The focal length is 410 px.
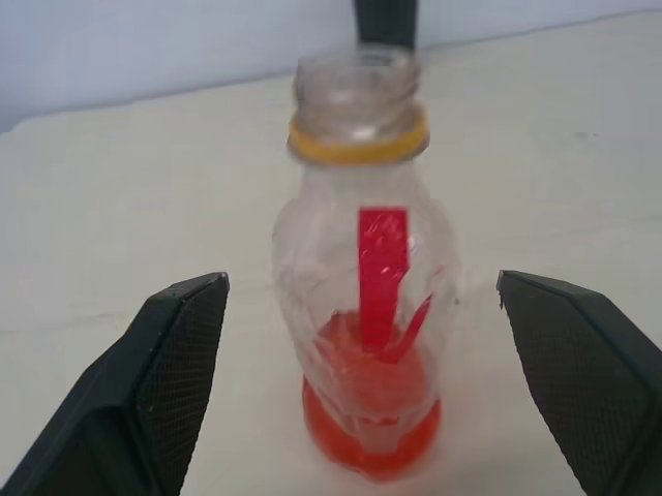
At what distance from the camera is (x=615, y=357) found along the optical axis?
63 millimetres

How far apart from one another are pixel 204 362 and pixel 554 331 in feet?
0.229

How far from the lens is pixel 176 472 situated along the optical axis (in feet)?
0.228

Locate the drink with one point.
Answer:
[371, 435]

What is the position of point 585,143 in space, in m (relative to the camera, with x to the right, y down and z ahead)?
(0.213, -0.090, 0.334)

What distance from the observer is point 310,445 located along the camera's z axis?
180mm

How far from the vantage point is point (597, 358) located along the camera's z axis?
6.7 cm

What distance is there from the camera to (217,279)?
95 mm

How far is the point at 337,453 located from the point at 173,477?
0.117 m

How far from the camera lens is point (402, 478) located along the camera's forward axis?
16.6 cm

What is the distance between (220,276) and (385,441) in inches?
4.18

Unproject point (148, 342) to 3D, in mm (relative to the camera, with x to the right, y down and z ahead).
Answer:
(-29, 15, 66)

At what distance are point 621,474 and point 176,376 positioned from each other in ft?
0.241

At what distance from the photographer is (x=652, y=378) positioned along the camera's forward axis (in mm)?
58

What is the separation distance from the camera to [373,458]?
0.166 meters
